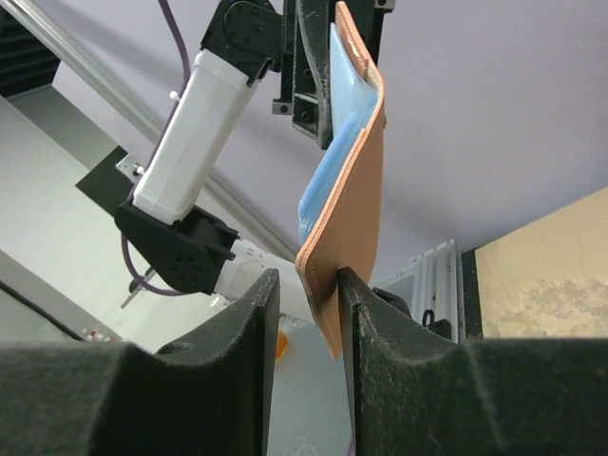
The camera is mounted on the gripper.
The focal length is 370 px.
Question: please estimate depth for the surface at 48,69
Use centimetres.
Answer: 289.3 centimetres

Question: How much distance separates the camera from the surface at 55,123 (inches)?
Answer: 111.6 inches

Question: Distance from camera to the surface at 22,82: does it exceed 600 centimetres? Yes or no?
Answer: no

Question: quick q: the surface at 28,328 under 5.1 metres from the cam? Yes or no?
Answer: yes

